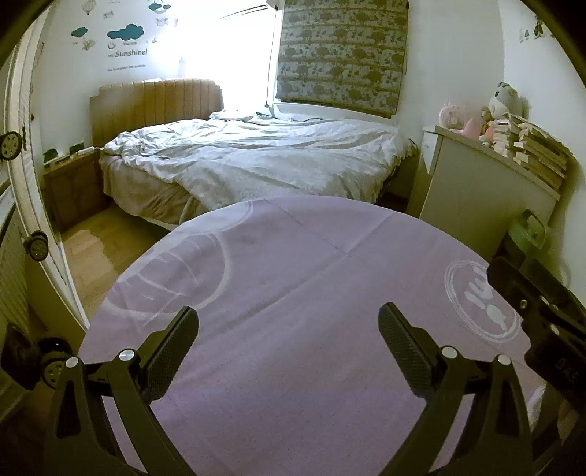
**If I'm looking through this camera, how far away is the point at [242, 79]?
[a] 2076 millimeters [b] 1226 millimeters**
[a]

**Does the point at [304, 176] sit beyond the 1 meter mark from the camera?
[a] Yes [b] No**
[b]

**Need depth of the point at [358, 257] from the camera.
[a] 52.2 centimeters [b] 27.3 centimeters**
[b]

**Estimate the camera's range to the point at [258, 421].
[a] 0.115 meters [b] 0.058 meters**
[a]

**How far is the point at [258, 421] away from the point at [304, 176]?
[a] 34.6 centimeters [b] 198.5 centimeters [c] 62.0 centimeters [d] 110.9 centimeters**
[c]

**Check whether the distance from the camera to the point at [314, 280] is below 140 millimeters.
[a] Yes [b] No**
[b]

